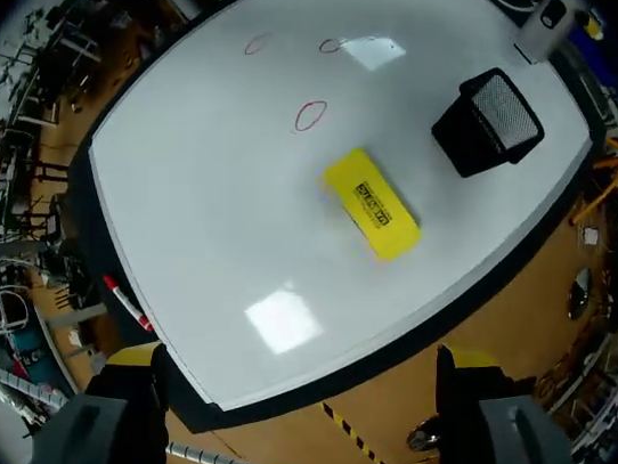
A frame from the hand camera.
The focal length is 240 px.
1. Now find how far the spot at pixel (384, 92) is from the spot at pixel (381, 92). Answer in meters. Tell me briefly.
It's about 0.004 m.
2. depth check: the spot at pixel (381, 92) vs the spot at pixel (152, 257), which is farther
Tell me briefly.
It's the spot at pixel (152, 257).
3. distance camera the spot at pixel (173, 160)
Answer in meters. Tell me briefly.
Roughly 0.289 m.
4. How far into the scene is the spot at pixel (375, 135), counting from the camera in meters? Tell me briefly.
Close to 0.250 m.
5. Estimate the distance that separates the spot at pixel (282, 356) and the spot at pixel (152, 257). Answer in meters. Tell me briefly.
I'd say 0.232 m.
